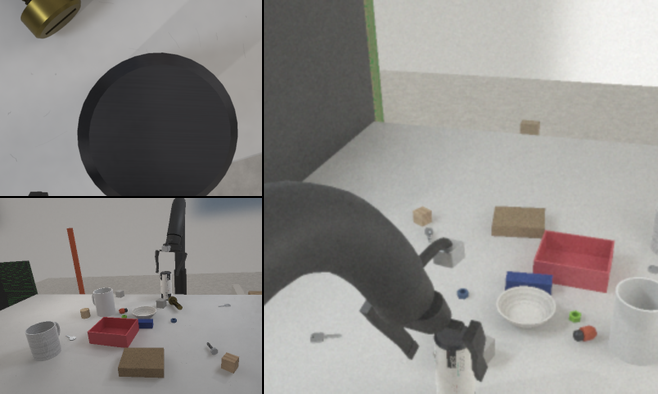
Q1. So how far away from us is the can located at <157, 132> in this picture?
A1. 98 mm.

Q2. If I'm looking through this camera, how far away is the surface at <249, 4>?
A2. 232 mm.

Q3. Does the gap between the lens and the surface at <2, 152> exceed 120 mm?
A3. Yes.

Q4. Work out how far the surface at <129, 32> is from the camera's viewpoint.
A4. 228 mm.

Q5. How far does the camera sit from the surface at <242, 51>?
A5. 234 mm.

Q6. What depth does the camera see the surface at <134, 9> at?
A6. 227 mm.

Q7. How far apart, point to point, are the surface at <38, 76> and the can located at <157, 132>?
A7. 151 mm.

